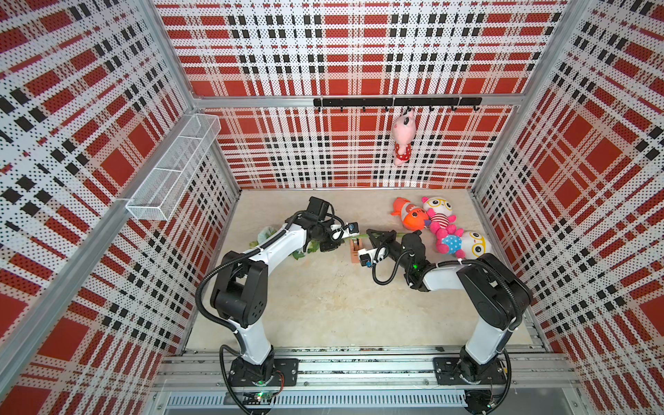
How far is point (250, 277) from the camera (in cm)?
48.0
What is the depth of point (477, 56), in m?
0.820
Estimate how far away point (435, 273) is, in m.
0.646
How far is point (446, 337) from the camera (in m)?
0.821
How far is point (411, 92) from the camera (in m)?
0.913
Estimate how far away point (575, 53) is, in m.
0.736
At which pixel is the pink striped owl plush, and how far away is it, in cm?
(439, 210), 106.3 cm
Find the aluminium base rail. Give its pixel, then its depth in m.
(555, 372), 0.765 m
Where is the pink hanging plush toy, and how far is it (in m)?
(403, 127), 0.919 m
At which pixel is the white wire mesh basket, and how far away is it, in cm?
(196, 138), 79.6 cm
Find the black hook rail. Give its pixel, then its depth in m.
(319, 102), 0.896 m
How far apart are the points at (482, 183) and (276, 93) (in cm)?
98.5
